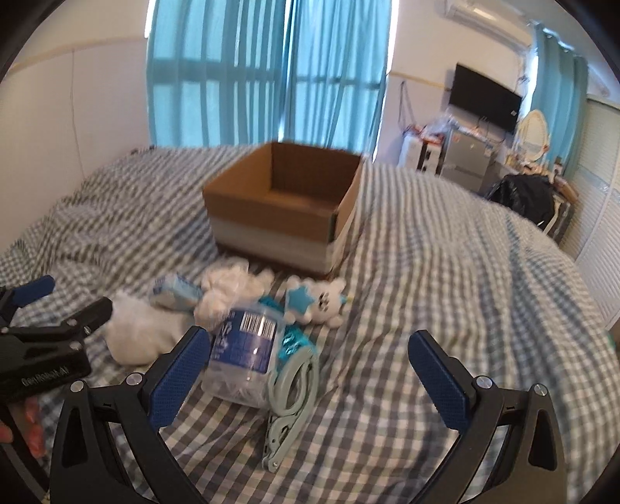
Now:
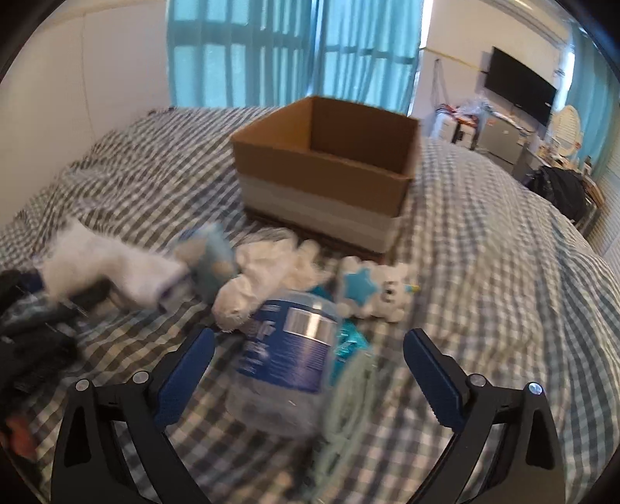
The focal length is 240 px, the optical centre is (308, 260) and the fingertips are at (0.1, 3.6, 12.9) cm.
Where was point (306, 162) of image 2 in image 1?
[257, 207]
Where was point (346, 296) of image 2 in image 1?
[289, 306]
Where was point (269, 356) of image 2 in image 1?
[229, 346]
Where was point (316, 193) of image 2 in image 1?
[267, 230]
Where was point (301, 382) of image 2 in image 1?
[252, 364]
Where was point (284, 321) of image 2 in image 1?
[240, 324]
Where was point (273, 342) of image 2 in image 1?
[232, 337]
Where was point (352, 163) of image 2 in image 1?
[295, 205]
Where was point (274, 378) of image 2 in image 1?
[234, 361]
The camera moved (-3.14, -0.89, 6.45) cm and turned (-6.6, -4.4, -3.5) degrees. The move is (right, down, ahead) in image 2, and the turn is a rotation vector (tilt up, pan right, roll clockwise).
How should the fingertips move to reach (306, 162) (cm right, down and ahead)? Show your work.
Same point in image 1: (257, 207)
Lens distortion: too large to triangulate
Depth by eye ≈ 19.9 cm
Right of the camera ≈ -0.2 cm
Down from the camera ≈ -8.6 cm
Offset = (right, down, depth) − fingertips = (-0.2, -8.6, 19.9) − (0.1, 3.6, 12.9) = (-0.3, -12.2, 7.0) cm
Between the fingers? no
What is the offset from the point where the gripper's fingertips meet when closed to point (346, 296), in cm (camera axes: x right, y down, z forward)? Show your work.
Same point in image 1: (289, 306)
Lens distortion: small
Corrected for the turn = (289, 306) rotated by (6.6, 4.4, 3.5) degrees = (306, 277)
Disparity in x = 306 − 346 = -40 px
Pixels from centre = 306 − 308 = -2 px
Depth = (focal length × move right − pixels from centre × move ahead) / disparity = (240 × (-3.14) − (-2) × 6.45) / (-40) = (-753.6 − (-12.9)) / (-40) = -740.7 / (-40) = 18.5 cm
Right of the camera = (x − centre x) × depth / focal length = (346 − 308) × 18.5 / 240 = 2.9 cm
Down from the camera = (y − centre y) × depth / focal length = (296 − 260) × 18.5 / 240 = 2.8 cm
Offset = (right, down, depth) − fingertips = (2.9, 2.8, 18.5) − (0.1, 3.6, 12.9) = (2.8, -0.8, 5.6) cm
Between the fingers? no
